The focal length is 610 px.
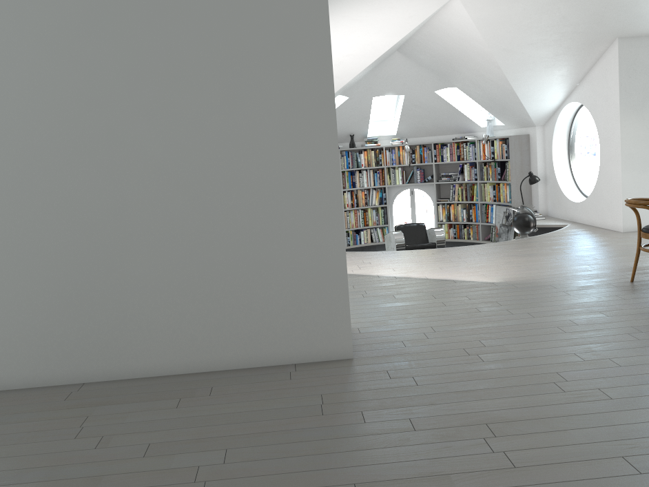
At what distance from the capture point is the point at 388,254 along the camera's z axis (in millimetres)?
7532

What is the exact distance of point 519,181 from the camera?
10.3 m

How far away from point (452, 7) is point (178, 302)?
491 cm

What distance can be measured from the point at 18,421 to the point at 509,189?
8.88 m

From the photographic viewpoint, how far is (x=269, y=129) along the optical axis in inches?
143

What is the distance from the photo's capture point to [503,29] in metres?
7.14

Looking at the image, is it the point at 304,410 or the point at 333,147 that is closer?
the point at 304,410

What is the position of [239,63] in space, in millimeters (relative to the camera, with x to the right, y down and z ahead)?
(-502, -1064, 3554)

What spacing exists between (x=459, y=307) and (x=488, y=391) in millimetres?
1696

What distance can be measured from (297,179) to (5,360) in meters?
2.08

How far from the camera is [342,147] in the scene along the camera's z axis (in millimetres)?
11947

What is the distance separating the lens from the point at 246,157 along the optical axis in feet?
11.9

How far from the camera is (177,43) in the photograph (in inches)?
138

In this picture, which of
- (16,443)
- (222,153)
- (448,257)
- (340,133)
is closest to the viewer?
(16,443)

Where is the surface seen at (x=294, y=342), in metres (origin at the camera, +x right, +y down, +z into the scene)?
(-0.19, 0.61, 3.81)

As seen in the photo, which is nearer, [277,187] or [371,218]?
[277,187]

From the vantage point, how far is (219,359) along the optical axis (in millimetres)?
3797

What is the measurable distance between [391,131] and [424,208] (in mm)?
25259

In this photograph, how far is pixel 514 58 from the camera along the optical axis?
7810 millimetres

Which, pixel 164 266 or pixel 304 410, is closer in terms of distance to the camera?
pixel 304 410

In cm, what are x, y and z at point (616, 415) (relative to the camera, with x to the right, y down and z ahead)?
(133, 78, 284)

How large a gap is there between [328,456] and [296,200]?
62.2 inches

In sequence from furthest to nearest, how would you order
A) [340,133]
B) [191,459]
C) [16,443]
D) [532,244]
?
[340,133], [532,244], [16,443], [191,459]
